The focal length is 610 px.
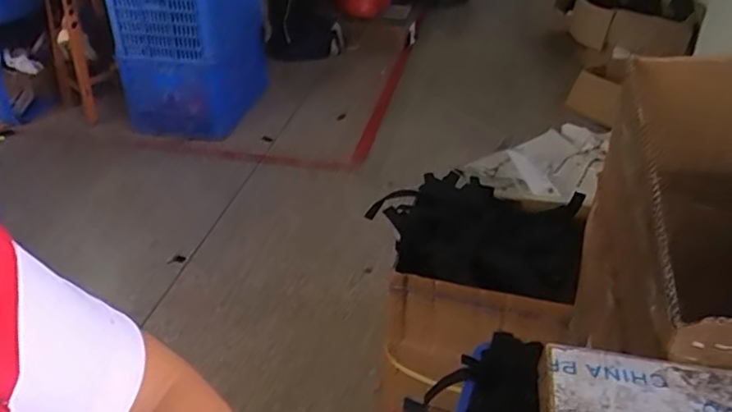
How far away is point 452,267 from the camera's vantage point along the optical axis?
1205 millimetres

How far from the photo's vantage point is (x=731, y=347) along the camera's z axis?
1.422 ft

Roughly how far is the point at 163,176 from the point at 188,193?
0.125 meters

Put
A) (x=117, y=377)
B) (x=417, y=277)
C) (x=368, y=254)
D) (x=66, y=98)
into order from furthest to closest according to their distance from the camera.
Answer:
(x=66, y=98)
(x=368, y=254)
(x=417, y=277)
(x=117, y=377)

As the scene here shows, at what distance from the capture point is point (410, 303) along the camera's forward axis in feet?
3.616

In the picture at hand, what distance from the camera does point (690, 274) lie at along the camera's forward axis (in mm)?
908

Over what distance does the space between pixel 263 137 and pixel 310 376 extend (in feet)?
3.785

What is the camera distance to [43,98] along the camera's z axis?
2414 millimetres

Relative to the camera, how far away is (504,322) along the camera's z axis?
1.052 metres

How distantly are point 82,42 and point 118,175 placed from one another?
533mm

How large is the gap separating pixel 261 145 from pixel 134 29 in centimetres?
59.7

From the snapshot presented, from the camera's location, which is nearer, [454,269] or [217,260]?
[454,269]

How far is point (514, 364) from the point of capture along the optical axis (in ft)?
3.033

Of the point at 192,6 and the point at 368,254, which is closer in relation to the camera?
the point at 368,254

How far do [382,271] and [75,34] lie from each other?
1452mm

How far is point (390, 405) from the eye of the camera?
130.0 centimetres

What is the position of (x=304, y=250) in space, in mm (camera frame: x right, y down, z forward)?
(-180, 130, 1783)

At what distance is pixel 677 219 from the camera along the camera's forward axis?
2.818 ft

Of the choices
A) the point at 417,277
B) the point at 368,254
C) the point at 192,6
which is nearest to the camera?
the point at 417,277

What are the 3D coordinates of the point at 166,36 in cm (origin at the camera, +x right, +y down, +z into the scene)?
(-68.0, -57.9, 209.7)

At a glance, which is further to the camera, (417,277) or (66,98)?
(66,98)

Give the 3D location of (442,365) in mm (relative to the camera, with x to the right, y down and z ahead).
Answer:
(140, 291, 1118)

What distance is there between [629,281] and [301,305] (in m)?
1.099
